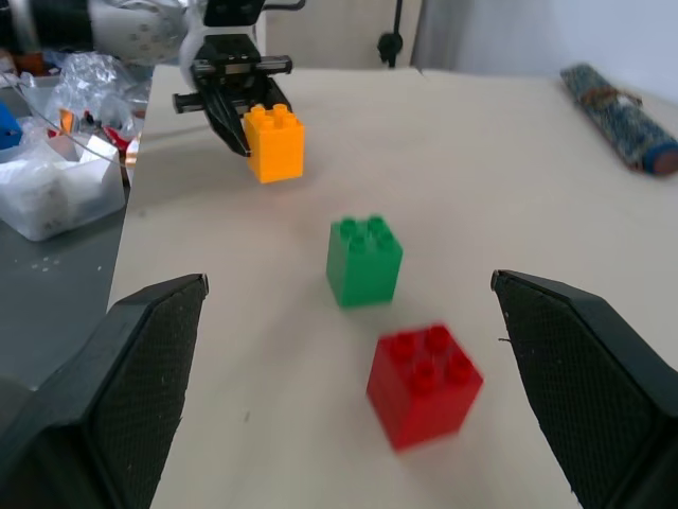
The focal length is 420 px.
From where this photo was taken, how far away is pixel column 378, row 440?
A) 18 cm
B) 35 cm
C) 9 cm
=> A)
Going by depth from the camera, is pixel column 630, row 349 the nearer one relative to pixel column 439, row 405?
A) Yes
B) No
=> A)
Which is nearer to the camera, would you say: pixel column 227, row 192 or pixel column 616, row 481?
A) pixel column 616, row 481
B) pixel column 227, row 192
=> A)
